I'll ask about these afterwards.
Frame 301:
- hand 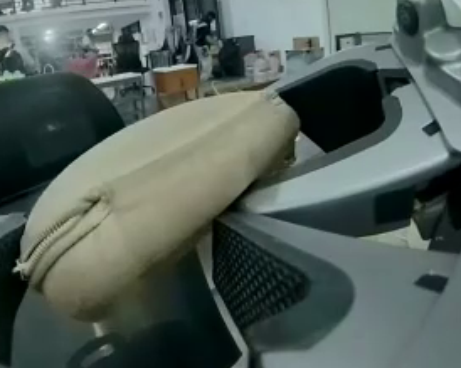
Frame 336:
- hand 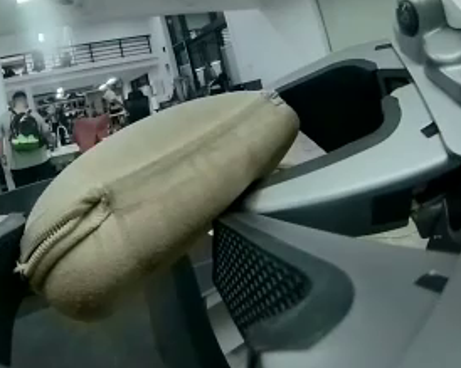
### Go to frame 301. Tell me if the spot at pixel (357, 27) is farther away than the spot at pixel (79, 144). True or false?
True

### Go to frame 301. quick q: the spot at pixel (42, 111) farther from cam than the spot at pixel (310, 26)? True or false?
False

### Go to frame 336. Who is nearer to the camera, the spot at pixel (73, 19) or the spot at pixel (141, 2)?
The spot at pixel (73, 19)

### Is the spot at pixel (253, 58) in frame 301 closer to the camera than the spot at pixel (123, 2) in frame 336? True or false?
False

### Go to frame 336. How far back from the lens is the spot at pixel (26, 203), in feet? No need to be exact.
1 ft

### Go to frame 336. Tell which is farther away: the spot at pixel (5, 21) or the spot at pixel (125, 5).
The spot at pixel (125, 5)

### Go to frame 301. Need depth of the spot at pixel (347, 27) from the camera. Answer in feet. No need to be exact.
13 ft

